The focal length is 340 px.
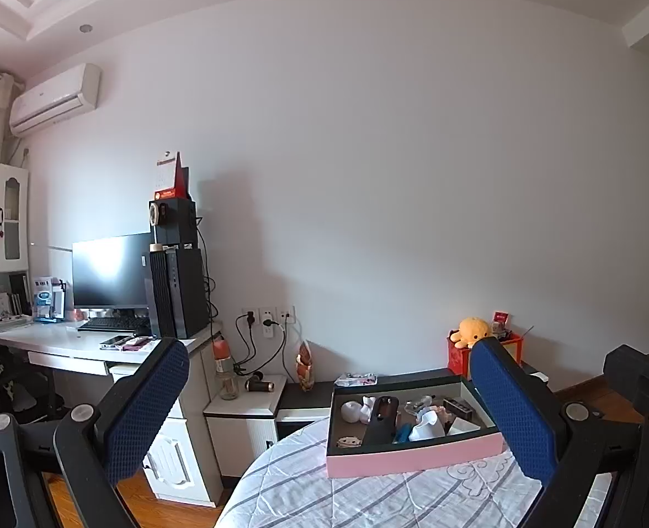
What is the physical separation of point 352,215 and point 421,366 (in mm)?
815

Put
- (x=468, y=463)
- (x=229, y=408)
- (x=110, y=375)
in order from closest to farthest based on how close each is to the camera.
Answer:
1. (x=468, y=463)
2. (x=110, y=375)
3. (x=229, y=408)

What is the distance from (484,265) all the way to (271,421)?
121.6cm

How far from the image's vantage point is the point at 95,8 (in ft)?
4.038

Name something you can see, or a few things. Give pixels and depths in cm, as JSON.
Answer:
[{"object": "striped grey cloth", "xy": [362, 524], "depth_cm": 34.0}]

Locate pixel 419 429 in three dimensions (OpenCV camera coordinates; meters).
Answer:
(0.152, 0.271, 0.491)

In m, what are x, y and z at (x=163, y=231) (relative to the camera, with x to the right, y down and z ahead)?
(-0.677, -0.130, 1.311)

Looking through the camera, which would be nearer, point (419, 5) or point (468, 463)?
point (468, 463)

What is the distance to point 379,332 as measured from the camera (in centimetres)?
158.8

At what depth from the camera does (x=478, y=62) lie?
152.6 cm

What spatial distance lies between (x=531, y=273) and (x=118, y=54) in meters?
2.802

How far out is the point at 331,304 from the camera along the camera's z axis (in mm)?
1591

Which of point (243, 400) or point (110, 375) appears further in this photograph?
point (243, 400)

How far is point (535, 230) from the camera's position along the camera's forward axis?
5.072ft

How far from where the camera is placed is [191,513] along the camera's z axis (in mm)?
1061

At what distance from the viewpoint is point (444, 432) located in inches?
19.82

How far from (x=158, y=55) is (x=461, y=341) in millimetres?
2271

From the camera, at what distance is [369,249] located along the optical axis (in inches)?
62.12
